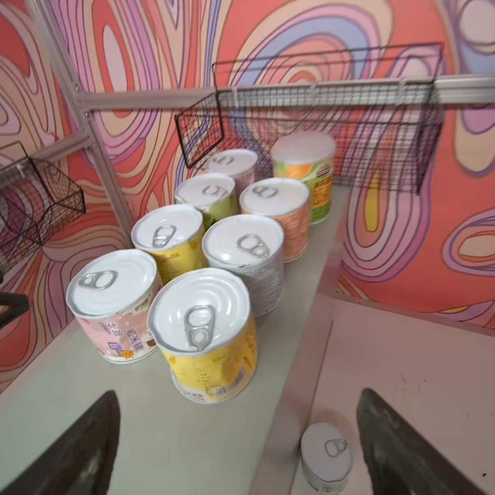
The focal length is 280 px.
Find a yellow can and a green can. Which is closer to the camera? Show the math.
Yellow can: at (168, 232), depth ≈ 28.4 cm
Green can: at (207, 191), depth ≈ 33.9 cm
Compare the depths: 28.4 < 33.9
Closer: yellow can
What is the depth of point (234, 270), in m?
0.23
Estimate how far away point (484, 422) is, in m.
0.47
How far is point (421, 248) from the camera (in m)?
0.59
